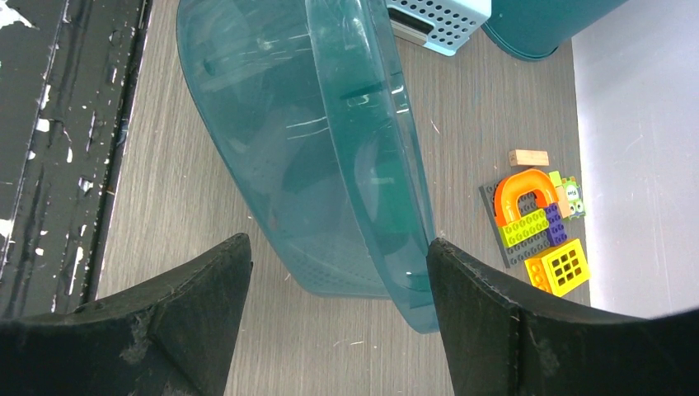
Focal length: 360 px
> What forward advance puts the fingertips level with the large container @ (326, 73) (cm)? Round it.
About 2 cm.
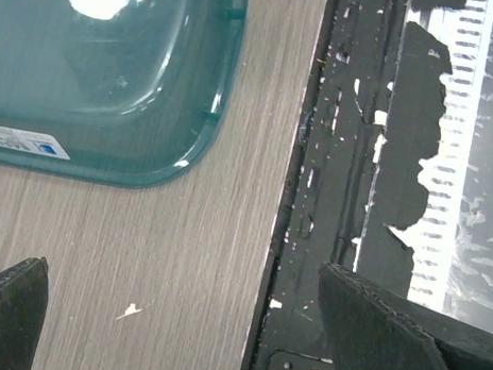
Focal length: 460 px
> What forward advance puts the fingertips level with the large container @ (37, 62) (cm)? Round it.
About 23 cm.
